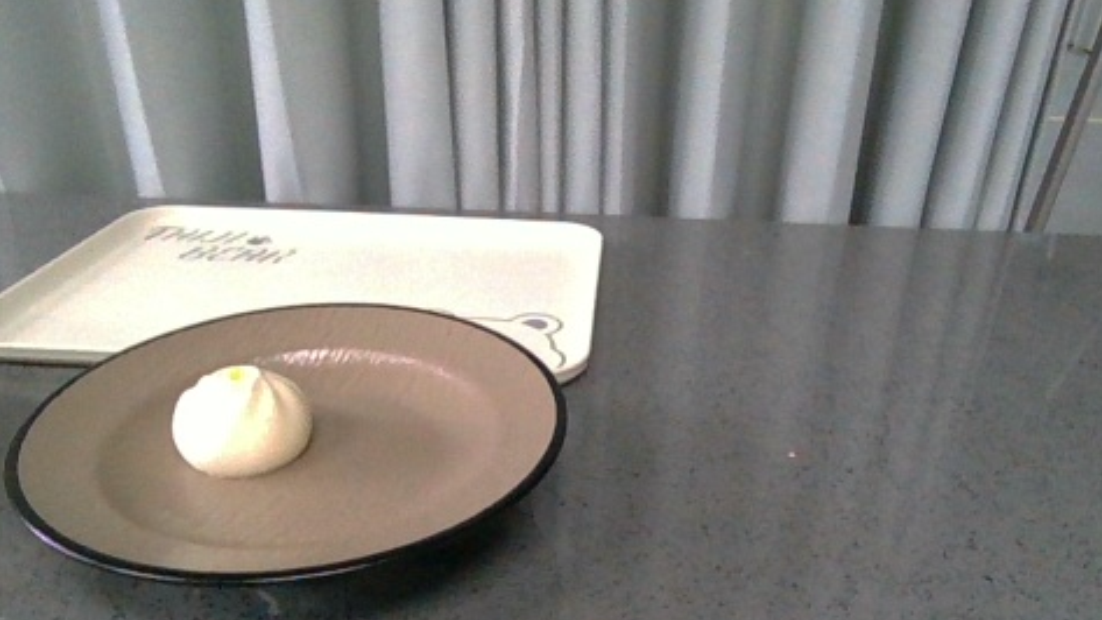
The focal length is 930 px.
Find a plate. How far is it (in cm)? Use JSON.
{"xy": [441, 420], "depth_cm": 42.9}
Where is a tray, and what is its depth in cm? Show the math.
Position in the image: (166, 269)
Edges: (21, 281), (594, 300)
Size in pixels = sqrt((594 - 21)**2 + (300 - 281)**2) = 573 px
Real size ~ 37.6 cm
Distance = focal length * real size / size in pixels = 930 * 37.6 / 573 = 61.0 cm
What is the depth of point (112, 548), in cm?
31.9
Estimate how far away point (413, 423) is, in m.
0.431
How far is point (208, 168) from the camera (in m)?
0.807
